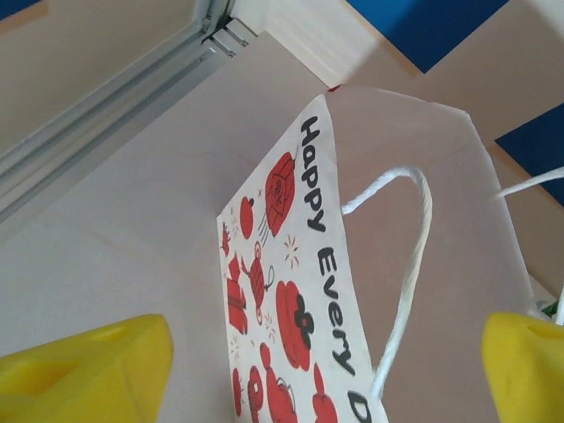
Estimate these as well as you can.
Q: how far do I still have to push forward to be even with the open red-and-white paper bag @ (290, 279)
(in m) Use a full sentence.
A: The forward distance from the fingertips along the tool axis to the open red-and-white paper bag @ (290, 279) is 0.128 meters.
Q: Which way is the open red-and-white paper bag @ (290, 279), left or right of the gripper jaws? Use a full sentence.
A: Compared with the jaws, the open red-and-white paper bag @ (290, 279) is off to the left.
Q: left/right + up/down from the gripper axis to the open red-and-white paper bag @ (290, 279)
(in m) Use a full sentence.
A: Move the gripper 0.021 meters to the left and 0.087 meters down.
